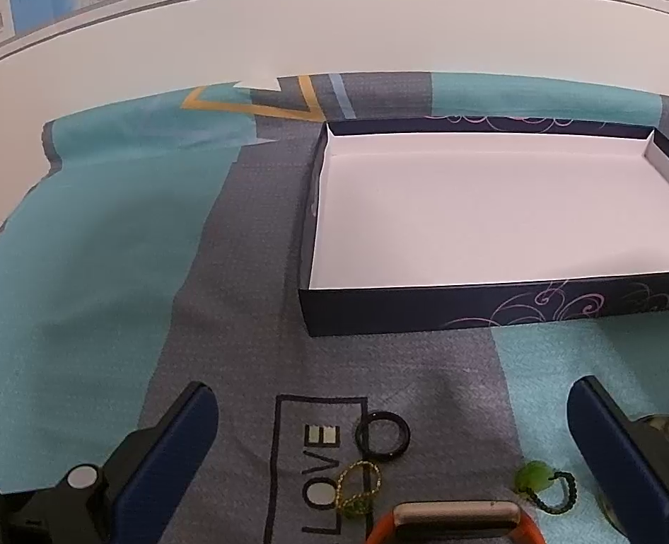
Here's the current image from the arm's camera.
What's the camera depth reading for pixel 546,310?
7.6 in.
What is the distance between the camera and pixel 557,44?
13.2 in.
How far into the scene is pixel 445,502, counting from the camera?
5.0 in.
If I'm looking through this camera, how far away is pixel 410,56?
14.4 in.
